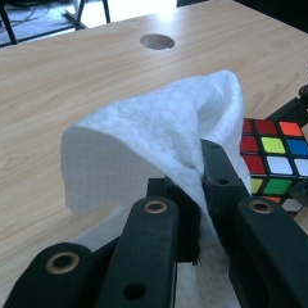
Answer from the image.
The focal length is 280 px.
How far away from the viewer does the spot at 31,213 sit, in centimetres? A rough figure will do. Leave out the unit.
20

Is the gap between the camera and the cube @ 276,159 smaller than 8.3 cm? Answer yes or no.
no

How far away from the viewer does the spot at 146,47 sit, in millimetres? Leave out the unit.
405

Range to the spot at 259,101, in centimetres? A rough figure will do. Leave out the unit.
32

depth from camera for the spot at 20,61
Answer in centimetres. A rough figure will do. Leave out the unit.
34

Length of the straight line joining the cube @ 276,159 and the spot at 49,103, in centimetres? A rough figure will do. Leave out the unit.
22

